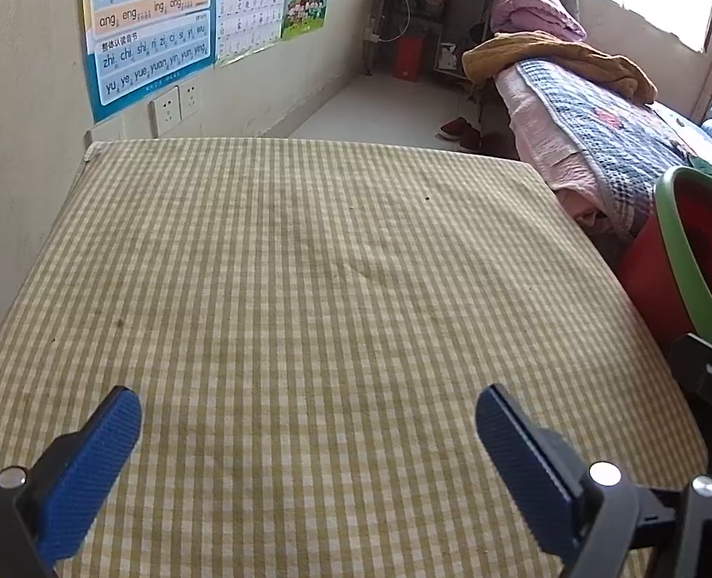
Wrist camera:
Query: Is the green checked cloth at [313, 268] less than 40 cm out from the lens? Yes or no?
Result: yes
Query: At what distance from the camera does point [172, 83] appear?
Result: approx. 72.3 cm
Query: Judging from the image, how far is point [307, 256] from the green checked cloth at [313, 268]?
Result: approx. 1.4 cm
